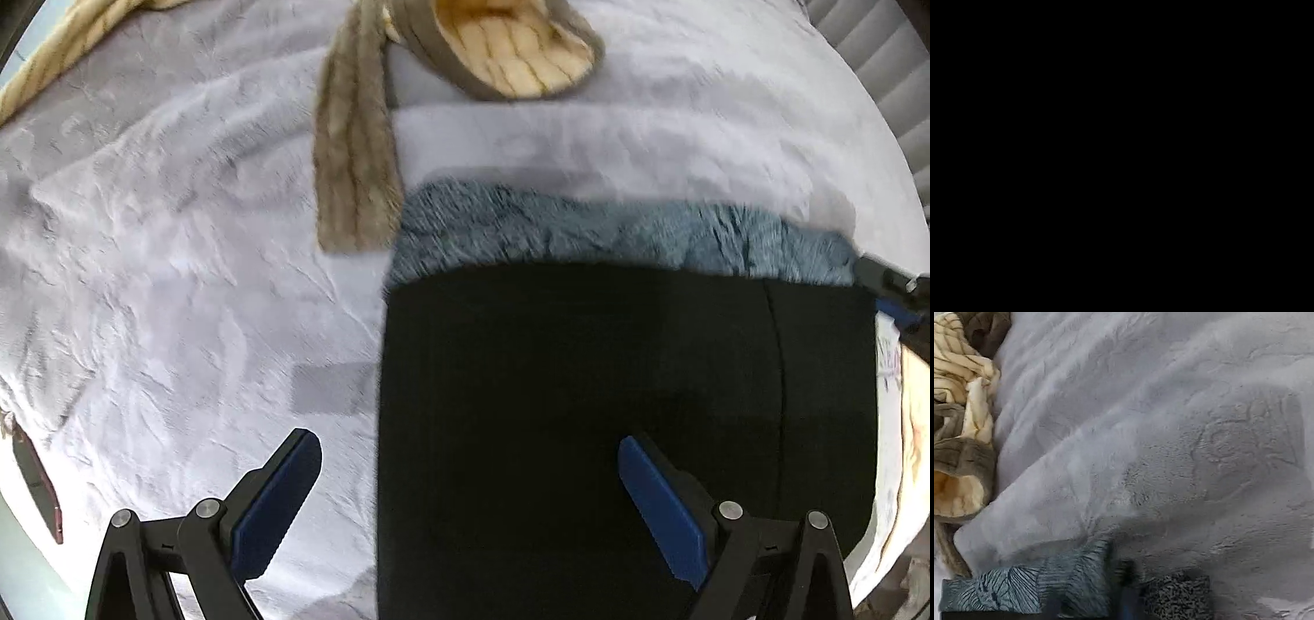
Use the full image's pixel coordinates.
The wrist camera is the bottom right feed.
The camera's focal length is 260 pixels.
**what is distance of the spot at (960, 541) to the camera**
Roughly 0.254 m

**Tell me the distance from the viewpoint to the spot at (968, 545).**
Roughly 0.248 m

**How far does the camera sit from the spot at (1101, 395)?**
Roughly 0.188 m

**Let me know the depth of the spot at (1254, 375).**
Roughly 0.128 m

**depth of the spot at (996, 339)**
Roughly 0.380 m

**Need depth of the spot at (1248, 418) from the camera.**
Roughly 0.123 m

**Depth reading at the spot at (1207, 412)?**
Roughly 0.134 m

